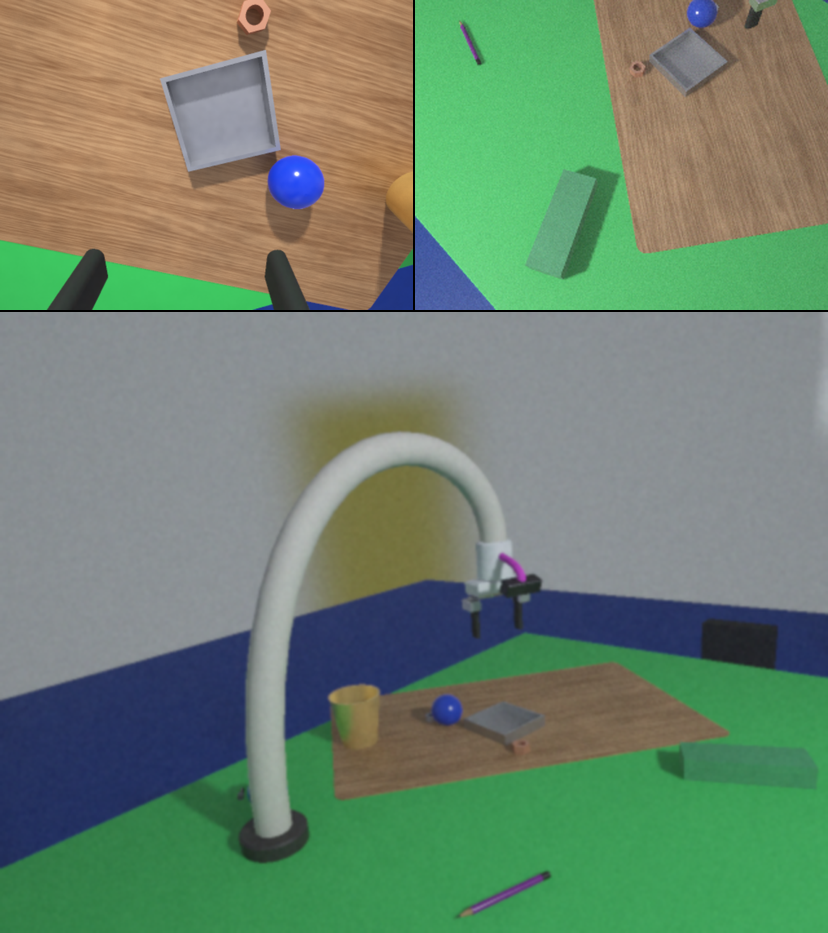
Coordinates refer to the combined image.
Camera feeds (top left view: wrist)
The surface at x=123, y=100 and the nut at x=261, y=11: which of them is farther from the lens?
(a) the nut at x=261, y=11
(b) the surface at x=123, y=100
b
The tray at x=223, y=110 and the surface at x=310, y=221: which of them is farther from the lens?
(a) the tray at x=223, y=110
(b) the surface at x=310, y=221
b
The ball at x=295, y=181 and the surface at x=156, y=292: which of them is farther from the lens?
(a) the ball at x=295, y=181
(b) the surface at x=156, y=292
b
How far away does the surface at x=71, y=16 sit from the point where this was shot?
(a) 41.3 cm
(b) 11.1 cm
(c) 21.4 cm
c
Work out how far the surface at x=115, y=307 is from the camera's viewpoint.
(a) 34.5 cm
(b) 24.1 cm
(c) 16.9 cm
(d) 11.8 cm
a
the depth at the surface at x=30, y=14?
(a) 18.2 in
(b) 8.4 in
b
